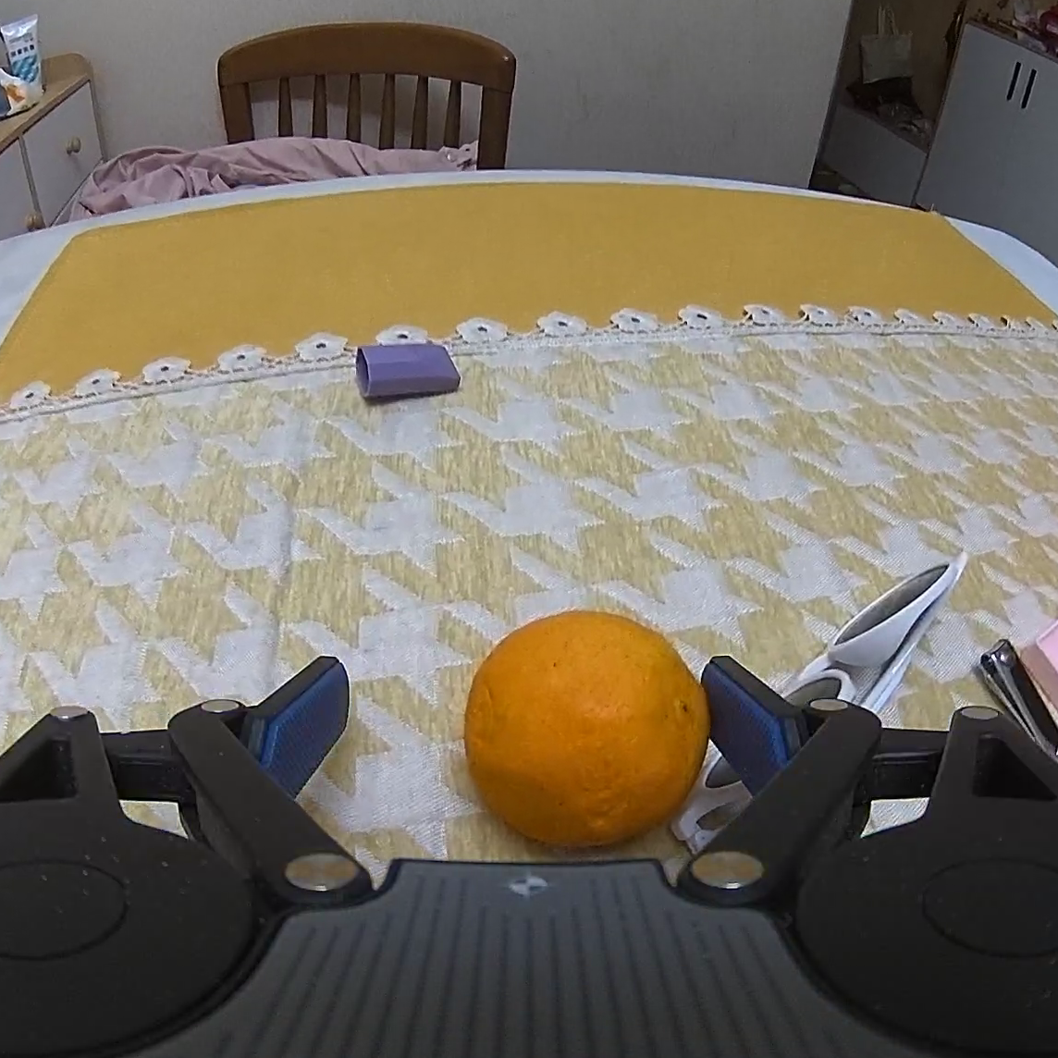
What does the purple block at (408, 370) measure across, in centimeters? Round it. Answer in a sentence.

The physical width of the purple block at (408, 370) comes out to 2 cm.

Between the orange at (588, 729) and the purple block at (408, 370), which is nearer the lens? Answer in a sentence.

Out of the purple block at (408, 370) and the orange at (588, 729), closest to the camera is the orange.

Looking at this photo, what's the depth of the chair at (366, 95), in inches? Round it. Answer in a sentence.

Along the camera's viewing axis, the chair at (366, 95) is 35 in out.

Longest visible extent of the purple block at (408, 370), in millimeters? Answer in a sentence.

The span of the purple block at (408, 370) along its longest direction is 39 mm.

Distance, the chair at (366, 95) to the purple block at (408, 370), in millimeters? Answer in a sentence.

The distance of the chair at (366, 95) from the purple block at (408, 370) is about 854 mm.

